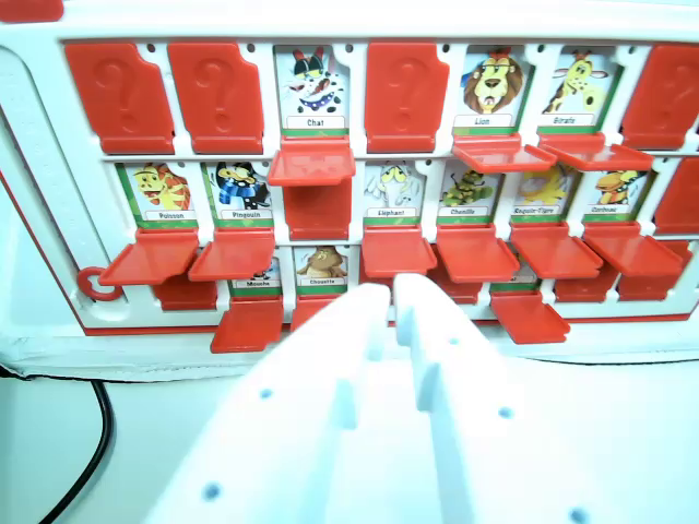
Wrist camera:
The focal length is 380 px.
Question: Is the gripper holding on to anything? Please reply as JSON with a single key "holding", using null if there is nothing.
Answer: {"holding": null}

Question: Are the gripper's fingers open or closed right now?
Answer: closed, or nearly so

Question: how far between point (494, 200) and the Elephant card at (392, 197)
Report lengths in inches. Round it. Spell it out.
Answer: Two inches.

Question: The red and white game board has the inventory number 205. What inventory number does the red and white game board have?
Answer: 205

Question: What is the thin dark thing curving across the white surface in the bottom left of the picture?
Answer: It is a black cable.

